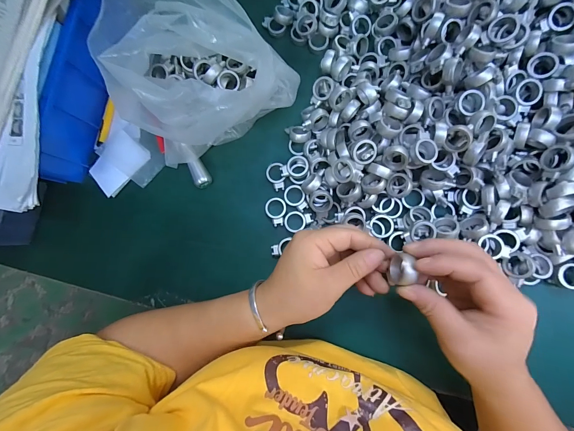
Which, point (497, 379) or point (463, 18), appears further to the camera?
point (463, 18)

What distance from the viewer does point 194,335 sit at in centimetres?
24.8

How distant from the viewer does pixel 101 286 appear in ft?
1.200

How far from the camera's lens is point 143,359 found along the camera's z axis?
23.4cm

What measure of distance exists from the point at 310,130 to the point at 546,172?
0.795ft

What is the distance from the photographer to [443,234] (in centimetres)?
29.1

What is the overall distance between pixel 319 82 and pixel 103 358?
1.117 ft

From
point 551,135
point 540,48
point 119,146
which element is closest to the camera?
point 551,135

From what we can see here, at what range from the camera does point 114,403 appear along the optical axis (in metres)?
0.182

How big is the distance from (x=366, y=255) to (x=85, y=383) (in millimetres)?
223

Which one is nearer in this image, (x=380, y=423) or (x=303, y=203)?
(x=380, y=423)

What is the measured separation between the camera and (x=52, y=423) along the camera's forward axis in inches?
6.13

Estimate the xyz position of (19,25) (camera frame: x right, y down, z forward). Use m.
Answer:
(-0.262, -0.186, 0.273)

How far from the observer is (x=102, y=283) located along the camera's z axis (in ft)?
1.205

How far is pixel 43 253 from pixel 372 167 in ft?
1.470

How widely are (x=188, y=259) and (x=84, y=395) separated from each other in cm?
19.0

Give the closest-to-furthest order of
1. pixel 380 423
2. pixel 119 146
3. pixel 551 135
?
pixel 380 423 → pixel 551 135 → pixel 119 146

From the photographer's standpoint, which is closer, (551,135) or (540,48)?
(551,135)

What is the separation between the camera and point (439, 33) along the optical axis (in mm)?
294

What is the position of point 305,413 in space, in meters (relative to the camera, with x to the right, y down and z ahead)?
(0.013, 0.139, 0.195)

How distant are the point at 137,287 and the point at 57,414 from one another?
208mm

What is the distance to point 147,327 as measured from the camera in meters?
0.260

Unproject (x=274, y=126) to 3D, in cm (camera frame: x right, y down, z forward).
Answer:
(-1.7, -11.7, 36.5)
